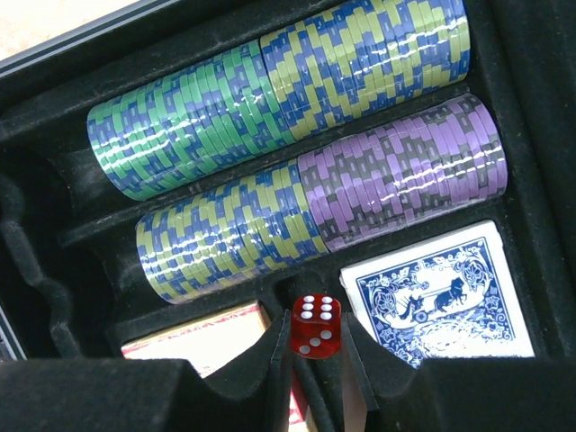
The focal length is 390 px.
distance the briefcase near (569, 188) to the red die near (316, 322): 3.6 inches
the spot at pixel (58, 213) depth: 6.9 inches
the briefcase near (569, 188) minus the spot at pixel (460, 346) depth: -1.5 inches
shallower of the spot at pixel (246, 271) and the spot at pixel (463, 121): The spot at pixel (463, 121)
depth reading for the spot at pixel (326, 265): 6.3 inches
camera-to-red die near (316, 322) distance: 4.9 inches
